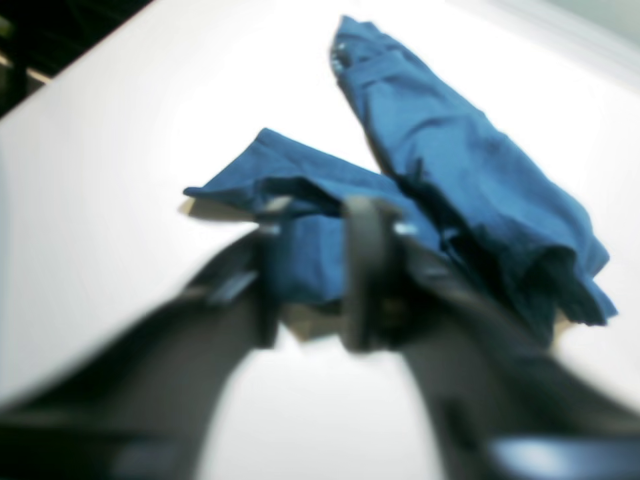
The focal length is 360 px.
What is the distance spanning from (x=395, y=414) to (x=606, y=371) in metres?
0.172

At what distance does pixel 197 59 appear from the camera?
367 mm

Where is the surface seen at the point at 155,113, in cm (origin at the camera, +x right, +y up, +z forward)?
(-14.6, 11.2, 32.3)

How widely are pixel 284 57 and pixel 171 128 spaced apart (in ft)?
0.502

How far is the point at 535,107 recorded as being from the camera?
41.9 centimetres

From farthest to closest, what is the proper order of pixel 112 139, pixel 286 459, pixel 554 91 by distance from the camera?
pixel 554 91 → pixel 112 139 → pixel 286 459

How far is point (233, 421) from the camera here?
0.710 ft

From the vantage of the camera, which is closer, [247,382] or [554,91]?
[247,382]

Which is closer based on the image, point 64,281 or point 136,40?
point 64,281

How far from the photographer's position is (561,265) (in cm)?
23.8

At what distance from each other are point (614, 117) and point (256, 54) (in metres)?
0.433

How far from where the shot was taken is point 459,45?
1.510 feet

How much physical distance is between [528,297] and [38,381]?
316mm

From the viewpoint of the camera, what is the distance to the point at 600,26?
55.4 centimetres

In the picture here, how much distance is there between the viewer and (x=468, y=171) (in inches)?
11.77

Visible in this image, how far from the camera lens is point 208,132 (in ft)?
1.056

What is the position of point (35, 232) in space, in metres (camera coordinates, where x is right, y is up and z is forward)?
(-0.199, 0.005, 0.253)

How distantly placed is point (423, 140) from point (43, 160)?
0.310 m

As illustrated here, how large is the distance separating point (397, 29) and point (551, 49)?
22.8 centimetres

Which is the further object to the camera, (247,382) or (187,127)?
(187,127)

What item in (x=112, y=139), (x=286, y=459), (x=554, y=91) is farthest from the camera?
(x=554, y=91)

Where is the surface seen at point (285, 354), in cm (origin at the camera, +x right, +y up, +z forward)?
(-2.3, -7.6, 24.0)

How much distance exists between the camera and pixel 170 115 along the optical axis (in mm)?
325
